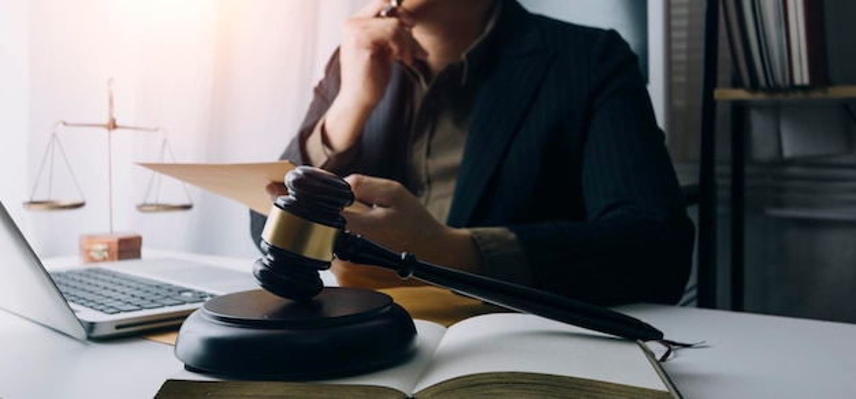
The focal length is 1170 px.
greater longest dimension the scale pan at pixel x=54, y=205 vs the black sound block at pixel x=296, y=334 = The black sound block.
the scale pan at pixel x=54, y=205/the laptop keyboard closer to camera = The laptop keyboard.
